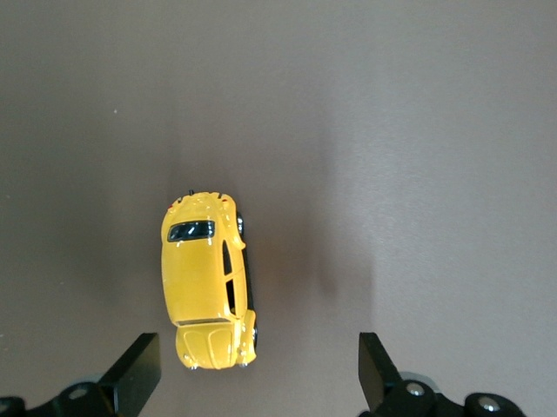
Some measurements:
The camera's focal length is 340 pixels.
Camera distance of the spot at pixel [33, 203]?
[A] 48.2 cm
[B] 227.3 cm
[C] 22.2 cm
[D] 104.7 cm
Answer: C
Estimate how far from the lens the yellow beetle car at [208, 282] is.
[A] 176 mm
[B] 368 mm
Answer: A
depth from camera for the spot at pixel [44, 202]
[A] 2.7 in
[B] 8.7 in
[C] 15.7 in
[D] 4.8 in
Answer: B
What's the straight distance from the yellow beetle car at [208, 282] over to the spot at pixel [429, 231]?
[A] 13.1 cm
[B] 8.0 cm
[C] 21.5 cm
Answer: A
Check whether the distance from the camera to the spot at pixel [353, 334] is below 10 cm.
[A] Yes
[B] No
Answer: B
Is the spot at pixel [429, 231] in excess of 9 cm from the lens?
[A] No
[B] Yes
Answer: B
